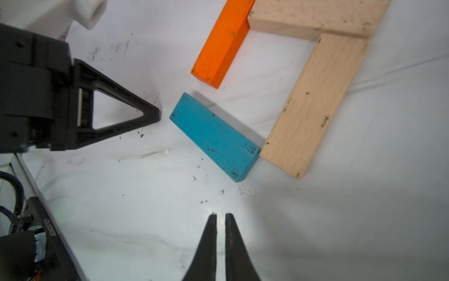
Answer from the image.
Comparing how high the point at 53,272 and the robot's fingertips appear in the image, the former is lower.
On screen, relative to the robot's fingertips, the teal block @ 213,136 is higher.
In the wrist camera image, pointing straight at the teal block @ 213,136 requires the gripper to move up.
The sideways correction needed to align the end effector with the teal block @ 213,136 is 0.6 cm to the left.
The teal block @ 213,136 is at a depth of 13.0 cm.
